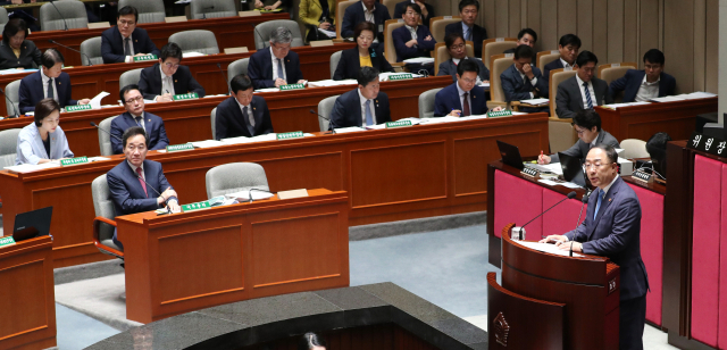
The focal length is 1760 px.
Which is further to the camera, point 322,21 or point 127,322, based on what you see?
point 322,21

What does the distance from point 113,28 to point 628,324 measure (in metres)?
10.1

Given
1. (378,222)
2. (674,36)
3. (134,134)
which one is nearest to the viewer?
(134,134)

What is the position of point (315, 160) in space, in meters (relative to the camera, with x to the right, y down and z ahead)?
(-0.34, -0.10, 12.55)

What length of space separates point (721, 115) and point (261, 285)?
3957 millimetres

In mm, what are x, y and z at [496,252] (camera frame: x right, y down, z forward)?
(888, 518, 11695)

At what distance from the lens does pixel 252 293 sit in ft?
32.6

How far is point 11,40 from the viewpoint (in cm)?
1591

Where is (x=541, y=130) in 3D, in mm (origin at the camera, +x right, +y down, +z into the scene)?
(1394, -352, 13781)

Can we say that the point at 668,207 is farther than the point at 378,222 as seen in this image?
No

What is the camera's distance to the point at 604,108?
47.9 feet

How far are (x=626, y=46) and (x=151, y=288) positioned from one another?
8.25 metres

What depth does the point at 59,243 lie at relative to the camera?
11203 mm

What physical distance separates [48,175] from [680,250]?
4.27 meters

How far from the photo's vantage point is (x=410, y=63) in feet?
57.7

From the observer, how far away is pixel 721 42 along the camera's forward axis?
11.8 metres

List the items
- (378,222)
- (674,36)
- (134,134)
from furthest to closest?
(674,36) > (378,222) > (134,134)

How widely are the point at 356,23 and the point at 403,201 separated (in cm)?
608

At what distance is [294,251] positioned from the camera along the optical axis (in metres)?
10.1

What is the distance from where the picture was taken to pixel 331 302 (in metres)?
9.09

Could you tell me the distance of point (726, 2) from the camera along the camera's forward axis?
11.6m

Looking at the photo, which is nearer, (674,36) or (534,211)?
(534,211)

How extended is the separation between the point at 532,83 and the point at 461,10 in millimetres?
2697
